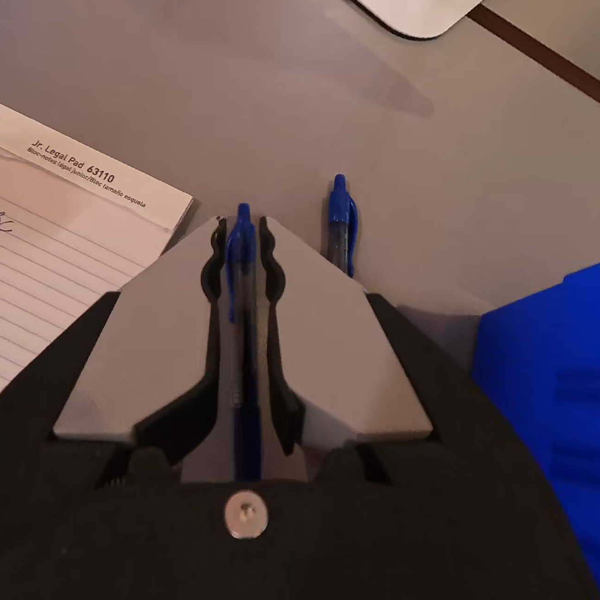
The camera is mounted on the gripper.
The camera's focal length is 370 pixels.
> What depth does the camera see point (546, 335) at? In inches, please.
Around 6.2 in.
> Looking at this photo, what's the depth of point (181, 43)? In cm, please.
19.3 cm from the camera.
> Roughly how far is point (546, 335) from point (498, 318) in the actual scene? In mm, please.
Around 33 mm.
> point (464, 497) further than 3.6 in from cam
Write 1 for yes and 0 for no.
0
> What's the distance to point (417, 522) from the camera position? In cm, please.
About 5.6 cm from the camera.
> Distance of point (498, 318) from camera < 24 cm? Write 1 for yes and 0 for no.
1
